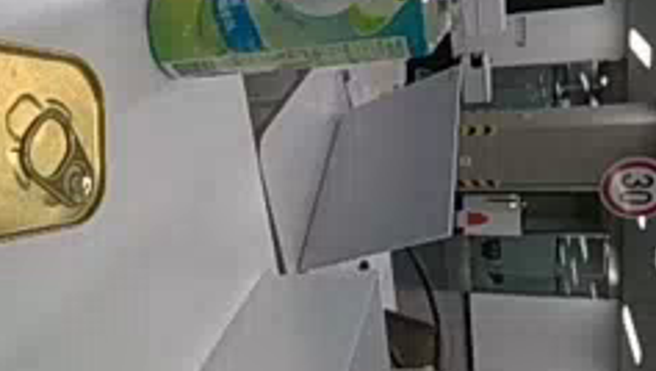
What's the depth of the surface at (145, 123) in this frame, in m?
Approximately 0.3 meters.

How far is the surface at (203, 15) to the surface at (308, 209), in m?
Approximately 0.7 meters.

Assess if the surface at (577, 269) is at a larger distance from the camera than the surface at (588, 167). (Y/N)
Y.

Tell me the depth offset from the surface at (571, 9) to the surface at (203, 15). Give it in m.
Approximately -10.0 meters.

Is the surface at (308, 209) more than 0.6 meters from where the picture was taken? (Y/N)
Y.

